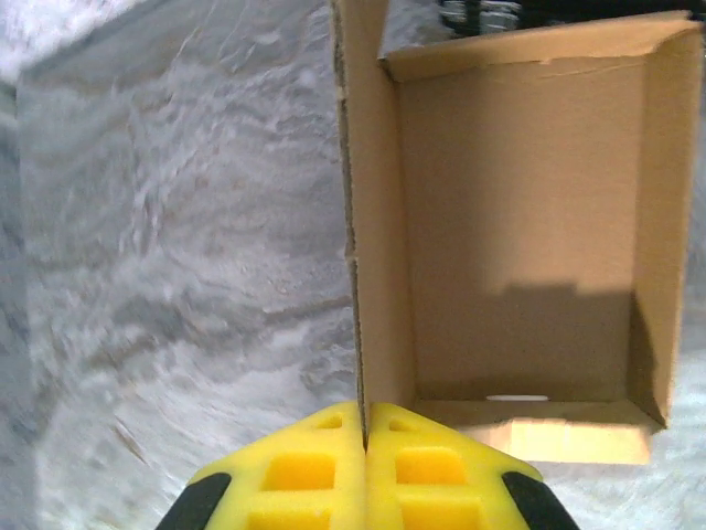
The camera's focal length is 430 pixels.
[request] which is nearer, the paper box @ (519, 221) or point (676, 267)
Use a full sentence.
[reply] Measured from the camera, the closer of the paper box @ (519, 221) and point (676, 267) is point (676, 267).
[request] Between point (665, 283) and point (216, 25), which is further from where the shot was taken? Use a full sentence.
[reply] Comparing point (216, 25) with point (665, 283), the object at greater depth is point (216, 25).
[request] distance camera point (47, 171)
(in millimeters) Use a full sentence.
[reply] Point (47, 171) is at a depth of 486 mm.
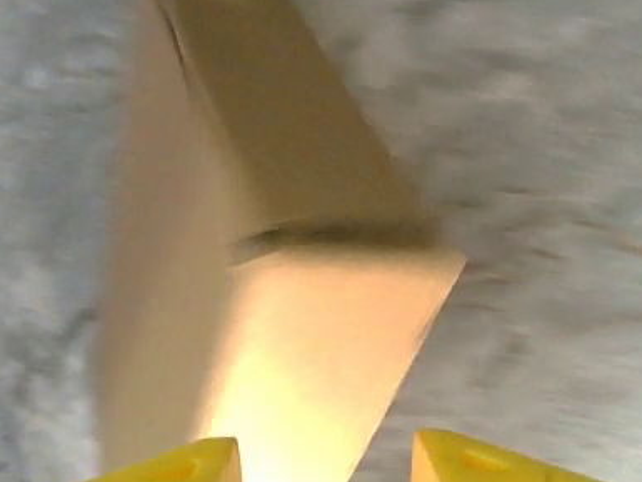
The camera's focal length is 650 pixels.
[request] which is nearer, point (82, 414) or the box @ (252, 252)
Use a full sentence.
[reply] Measured from the camera, the closer of point (82, 414) and the box @ (252, 252) is the box @ (252, 252).
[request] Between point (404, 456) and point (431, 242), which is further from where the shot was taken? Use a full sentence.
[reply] Comparing point (431, 242) with point (404, 456), the object at greater depth is point (404, 456).
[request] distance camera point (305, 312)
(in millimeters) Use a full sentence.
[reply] Point (305, 312) is at a depth of 132 mm.
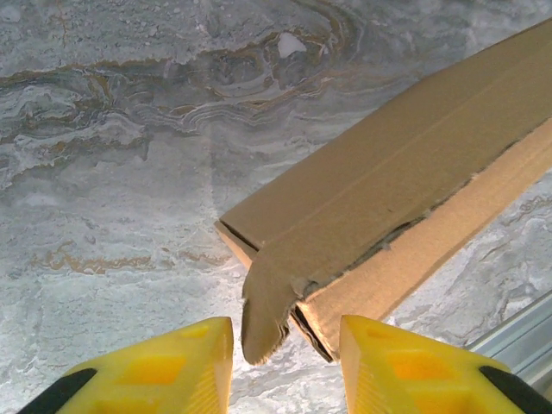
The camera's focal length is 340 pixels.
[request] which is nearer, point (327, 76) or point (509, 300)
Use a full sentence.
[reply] Measured from the camera, the closer of point (327, 76) and point (509, 300) is point (327, 76).
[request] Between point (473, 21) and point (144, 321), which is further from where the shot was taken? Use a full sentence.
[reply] Comparing point (144, 321) with point (473, 21), the object at greater depth is point (473, 21).
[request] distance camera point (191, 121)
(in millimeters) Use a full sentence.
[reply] Point (191, 121) is at a depth of 235 mm.
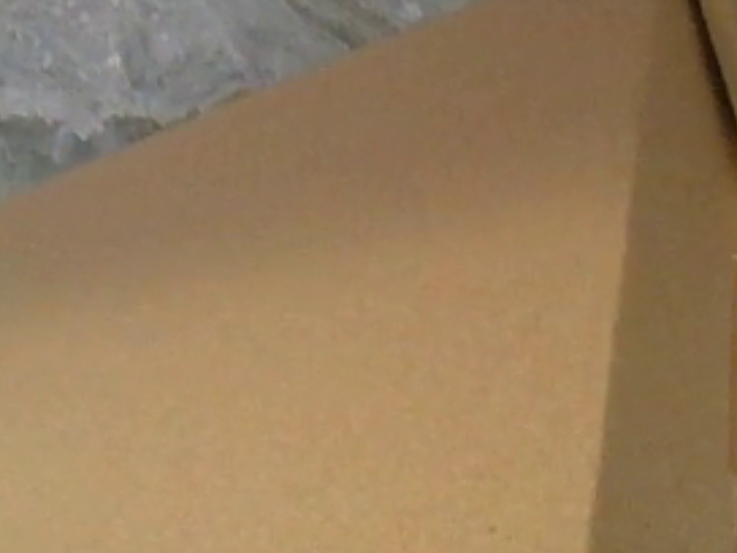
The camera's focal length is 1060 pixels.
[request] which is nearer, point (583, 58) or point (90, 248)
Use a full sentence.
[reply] Measured from the camera, the closer of point (583, 58) and point (90, 248) is point (583, 58).
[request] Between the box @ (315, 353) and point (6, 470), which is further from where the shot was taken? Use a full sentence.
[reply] Comparing point (6, 470) with the box @ (315, 353), the object at greater depth is point (6, 470).
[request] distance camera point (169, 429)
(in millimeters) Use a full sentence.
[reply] Point (169, 429) is at a depth of 193 mm.
